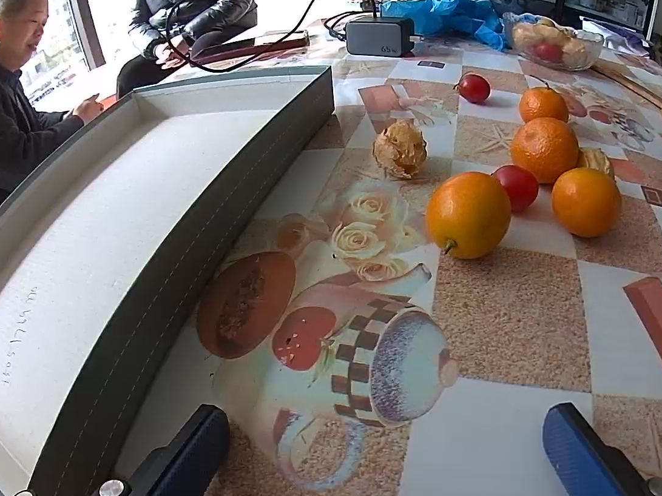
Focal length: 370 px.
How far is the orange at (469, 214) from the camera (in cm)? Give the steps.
Real size ≈ 3.2 cm
Edges: (440, 185), (498, 243)
Size in the image = sqrt((498 - 440)^2 + (243 - 185)^2) = 82 px
Distance = focal length * real size / size in the image = 370 * 3.2 / 82 = 14.4 cm
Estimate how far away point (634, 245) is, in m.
0.159
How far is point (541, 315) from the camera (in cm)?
13.5
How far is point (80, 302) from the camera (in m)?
0.139
